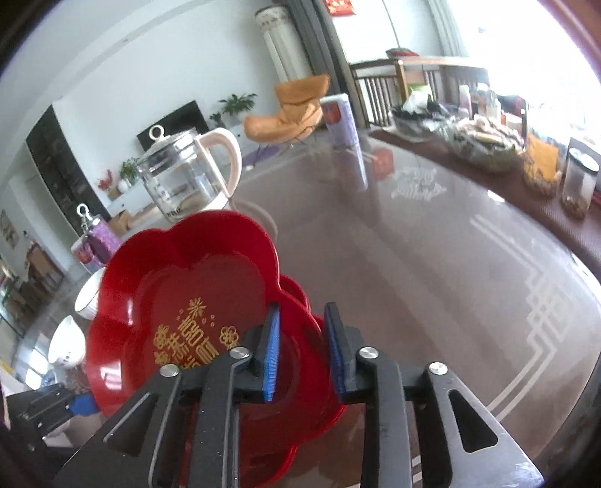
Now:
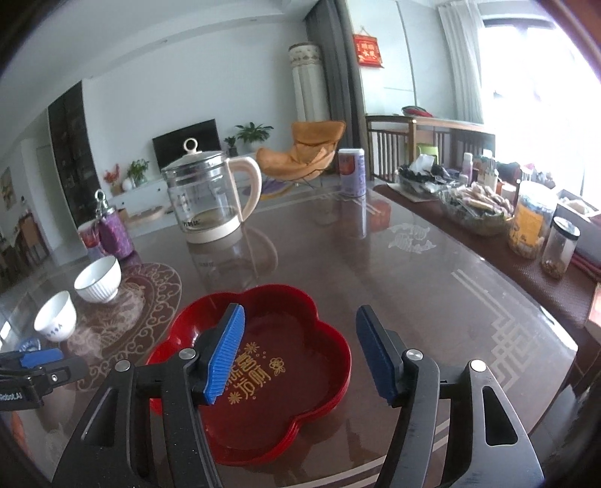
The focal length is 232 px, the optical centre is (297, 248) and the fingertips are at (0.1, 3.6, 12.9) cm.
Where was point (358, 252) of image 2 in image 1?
[365, 206]
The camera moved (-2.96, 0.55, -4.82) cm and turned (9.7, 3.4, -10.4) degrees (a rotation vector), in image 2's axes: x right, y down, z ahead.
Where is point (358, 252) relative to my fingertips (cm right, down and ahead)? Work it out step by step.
Same point in image 1: (365, 206)
Lens distortion: small
With the camera's turn undone = (365, 206) rotated by (-9.7, -3.4, 10.4) degrees = (352, 257)
Disparity in x = 352 - 358 = -6 px, too small to triangulate
Estimated depth: about 36.9 cm
Right of the camera: about 9.9 cm
Down from the camera: about 0.7 cm
From the fingertips = (right, down, depth) - fingertips = (9.9, 0.7, 36.9) - (0.1, 3.6, 12.9) = (9.8, -2.9, 24.0) cm
Between the fingers? no
